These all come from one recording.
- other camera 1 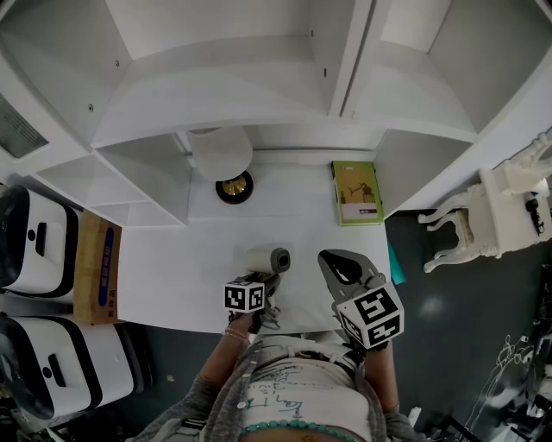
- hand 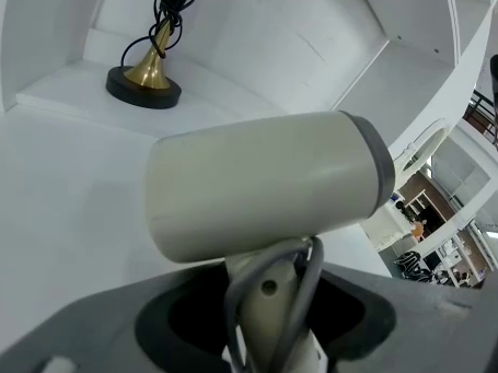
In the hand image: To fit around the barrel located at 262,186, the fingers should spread 2.2 in.
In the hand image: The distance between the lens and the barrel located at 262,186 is 2.5 in.
